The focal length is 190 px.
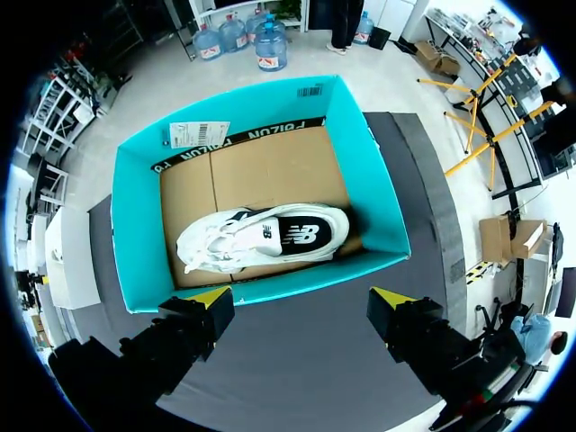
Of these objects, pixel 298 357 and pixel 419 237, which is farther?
pixel 419 237

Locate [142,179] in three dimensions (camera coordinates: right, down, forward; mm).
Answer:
(-318, -84, 273)

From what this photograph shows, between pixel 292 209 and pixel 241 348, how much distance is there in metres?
0.304

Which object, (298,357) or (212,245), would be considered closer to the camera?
(212,245)

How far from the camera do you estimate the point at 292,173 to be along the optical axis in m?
0.355

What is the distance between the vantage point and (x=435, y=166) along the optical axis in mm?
383

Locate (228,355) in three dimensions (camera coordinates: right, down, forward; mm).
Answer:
(-156, 285, 307)

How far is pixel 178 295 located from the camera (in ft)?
0.895

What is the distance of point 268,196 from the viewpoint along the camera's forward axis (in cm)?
34.9

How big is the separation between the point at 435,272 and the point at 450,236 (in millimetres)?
101

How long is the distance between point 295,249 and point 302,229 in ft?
0.112

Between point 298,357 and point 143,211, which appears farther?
point 298,357

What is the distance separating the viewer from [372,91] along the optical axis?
51.33 inches

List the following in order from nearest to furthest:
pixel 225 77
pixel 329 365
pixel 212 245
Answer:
1. pixel 212 245
2. pixel 329 365
3. pixel 225 77

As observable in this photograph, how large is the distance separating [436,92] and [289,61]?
1.685m

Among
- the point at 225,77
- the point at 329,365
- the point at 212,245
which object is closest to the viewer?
the point at 212,245

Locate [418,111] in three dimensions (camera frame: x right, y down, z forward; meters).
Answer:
(1.099, -1.034, 1.297)

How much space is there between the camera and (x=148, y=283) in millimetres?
235

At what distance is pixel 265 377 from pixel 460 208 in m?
1.731

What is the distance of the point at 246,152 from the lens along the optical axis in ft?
1.172

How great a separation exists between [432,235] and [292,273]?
324 millimetres

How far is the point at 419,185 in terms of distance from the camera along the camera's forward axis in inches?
14.66

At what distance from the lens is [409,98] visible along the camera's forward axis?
131.5cm
